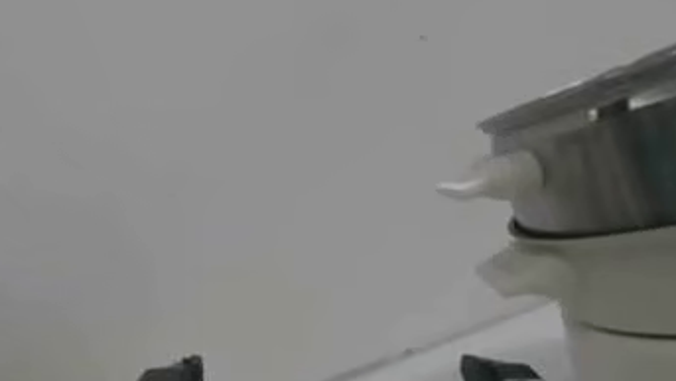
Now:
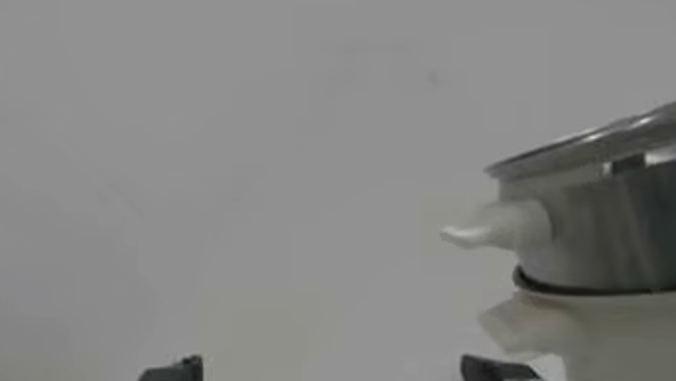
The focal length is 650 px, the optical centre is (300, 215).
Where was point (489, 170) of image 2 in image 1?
[481, 126]
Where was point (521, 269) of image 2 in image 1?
[515, 219]
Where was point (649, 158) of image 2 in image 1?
[633, 103]
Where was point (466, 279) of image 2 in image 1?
[462, 235]
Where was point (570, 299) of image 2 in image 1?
[562, 242]
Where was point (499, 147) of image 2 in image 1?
[489, 104]
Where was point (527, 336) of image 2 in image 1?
[523, 282]
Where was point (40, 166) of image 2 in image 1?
[37, 147]
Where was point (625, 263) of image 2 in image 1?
[614, 204]
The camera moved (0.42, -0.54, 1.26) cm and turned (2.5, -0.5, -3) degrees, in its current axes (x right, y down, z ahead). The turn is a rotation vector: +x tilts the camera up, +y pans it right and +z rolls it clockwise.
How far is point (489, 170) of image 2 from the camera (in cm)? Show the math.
In image 1: (481, 126)
Lens distortion: small
Corrected for the turn = (481, 126) rotated by (-2.5, 0.5, 3) degrees = (490, 164)
Shift in y = 164 - 170 = -6 px, too small to triangulate
Depth ~ 39.2 cm
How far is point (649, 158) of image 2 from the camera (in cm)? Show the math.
In image 1: (633, 103)
Lens distortion: small
Corrected for the turn = (633, 103) rotated by (-2.5, 0.5, 3) degrees = (643, 149)
Shift in y = 149 - 158 = -9 px, too small to triangulate
Depth ~ 27.4 cm
